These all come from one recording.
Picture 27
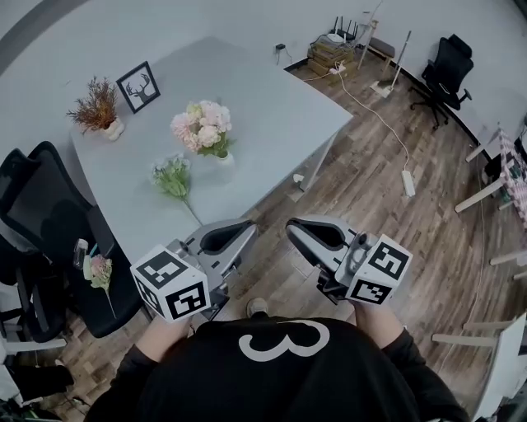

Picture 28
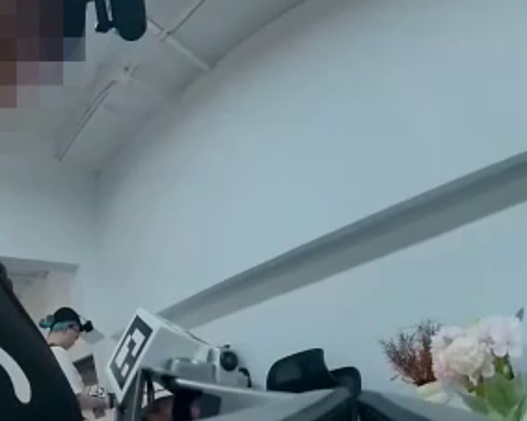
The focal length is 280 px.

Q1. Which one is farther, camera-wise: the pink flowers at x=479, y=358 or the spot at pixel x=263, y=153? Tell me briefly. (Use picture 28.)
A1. The more distant is the spot at pixel x=263, y=153.

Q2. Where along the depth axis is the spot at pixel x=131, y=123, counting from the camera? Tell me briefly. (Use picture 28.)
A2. I'd estimate 252 cm.

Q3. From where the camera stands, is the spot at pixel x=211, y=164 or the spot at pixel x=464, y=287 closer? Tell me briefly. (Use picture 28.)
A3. The spot at pixel x=464, y=287 is the nearer one.

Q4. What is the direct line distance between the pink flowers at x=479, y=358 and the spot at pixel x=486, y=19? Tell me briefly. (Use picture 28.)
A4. 155 cm

